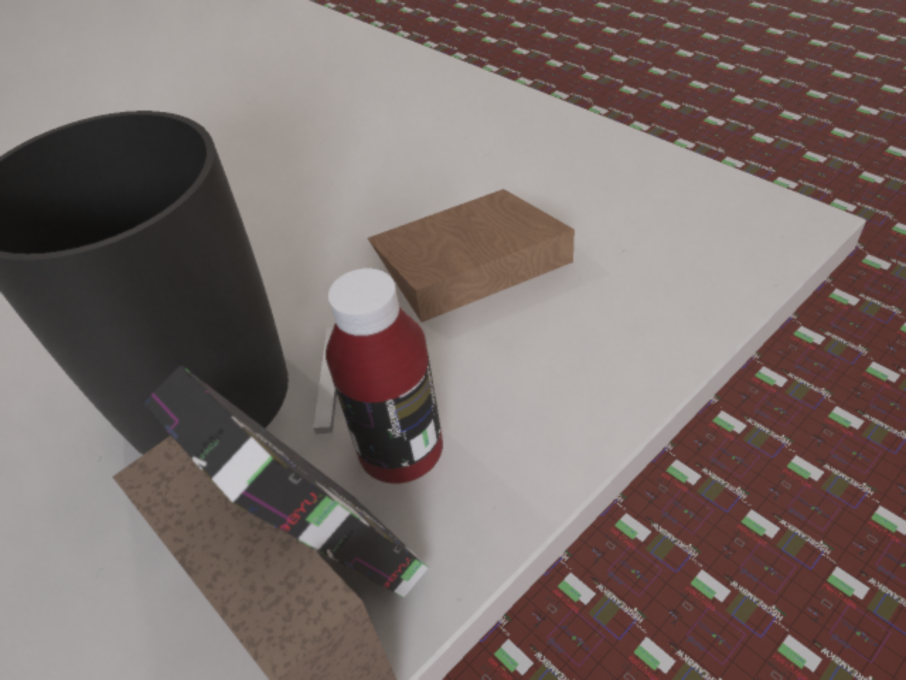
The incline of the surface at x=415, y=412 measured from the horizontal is 90°.
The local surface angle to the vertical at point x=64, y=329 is 1°.
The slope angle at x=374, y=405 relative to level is 90°.
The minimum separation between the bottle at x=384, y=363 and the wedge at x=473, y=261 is 0.074 m.
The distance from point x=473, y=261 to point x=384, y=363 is 0.163 m.
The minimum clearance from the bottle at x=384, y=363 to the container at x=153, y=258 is 0.051 m.
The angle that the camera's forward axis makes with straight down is 43°.
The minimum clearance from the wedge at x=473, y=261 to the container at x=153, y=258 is 0.089 m.
